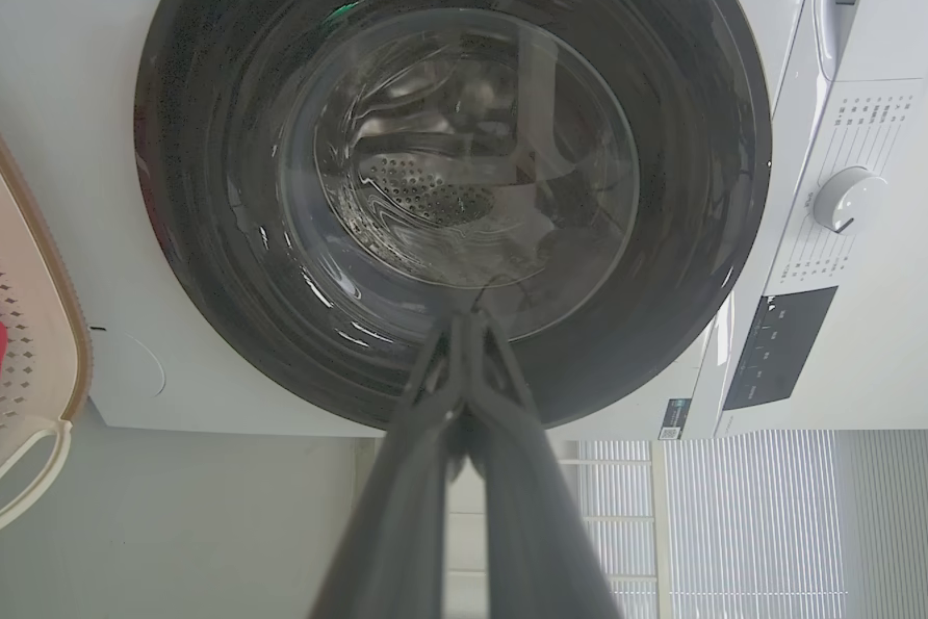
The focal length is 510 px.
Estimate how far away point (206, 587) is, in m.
0.879
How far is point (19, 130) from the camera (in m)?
0.423
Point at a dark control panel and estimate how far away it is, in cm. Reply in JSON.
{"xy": [777, 345], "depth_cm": 51.9}
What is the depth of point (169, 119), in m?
0.374
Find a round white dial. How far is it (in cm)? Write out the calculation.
Location: (848, 199)
Endpoints: (833, 231), (865, 168)
Apparent size = sqrt((865 - 833)**2 + (231 - 168)**2) = 71 px
Real size ~ 5.7 cm
Depth = focal length * real size / apparent size = 510 * 5.7 / 71 = 40.9 cm
